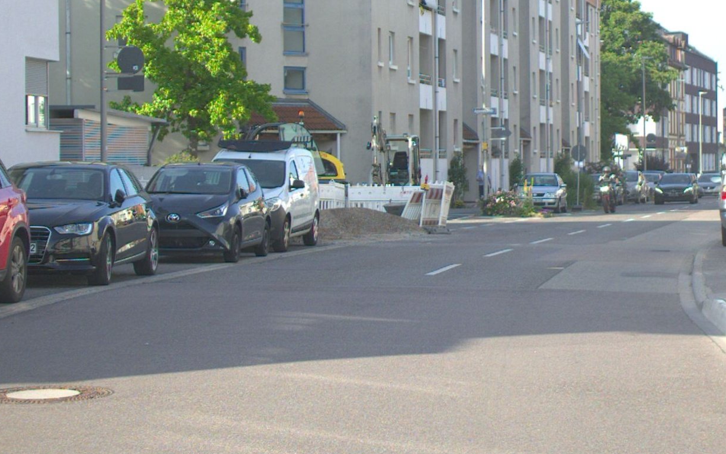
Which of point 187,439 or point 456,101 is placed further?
point 456,101

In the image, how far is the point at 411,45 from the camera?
2743 inches

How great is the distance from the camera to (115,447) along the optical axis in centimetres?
1037

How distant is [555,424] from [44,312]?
8.99m

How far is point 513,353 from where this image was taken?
15.1m

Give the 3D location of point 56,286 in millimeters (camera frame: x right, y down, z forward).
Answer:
(-3459, 662, 22948)

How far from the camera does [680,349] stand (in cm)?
1563

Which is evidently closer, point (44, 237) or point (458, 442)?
point (458, 442)

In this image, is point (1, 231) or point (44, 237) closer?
point (1, 231)

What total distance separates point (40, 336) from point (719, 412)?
672 cm

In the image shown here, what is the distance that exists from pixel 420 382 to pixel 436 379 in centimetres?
16

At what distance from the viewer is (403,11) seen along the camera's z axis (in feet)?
224

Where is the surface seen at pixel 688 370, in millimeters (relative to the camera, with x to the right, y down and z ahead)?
(2245, 983, 14014)

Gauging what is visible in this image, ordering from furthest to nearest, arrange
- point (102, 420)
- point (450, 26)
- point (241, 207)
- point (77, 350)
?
point (450, 26) → point (241, 207) → point (77, 350) → point (102, 420)

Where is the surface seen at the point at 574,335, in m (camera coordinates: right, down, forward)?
(1.74, 0.89, 16.73)

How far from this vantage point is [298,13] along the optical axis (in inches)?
2580

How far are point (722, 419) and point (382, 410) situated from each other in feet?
6.37

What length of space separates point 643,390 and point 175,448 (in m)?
3.73

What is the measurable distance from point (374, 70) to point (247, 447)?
185 ft

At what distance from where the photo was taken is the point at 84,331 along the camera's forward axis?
1701 cm

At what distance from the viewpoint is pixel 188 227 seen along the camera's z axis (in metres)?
28.9

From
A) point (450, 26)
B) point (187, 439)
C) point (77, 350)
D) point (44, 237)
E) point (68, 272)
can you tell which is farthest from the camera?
point (450, 26)

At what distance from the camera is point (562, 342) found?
16.1 metres
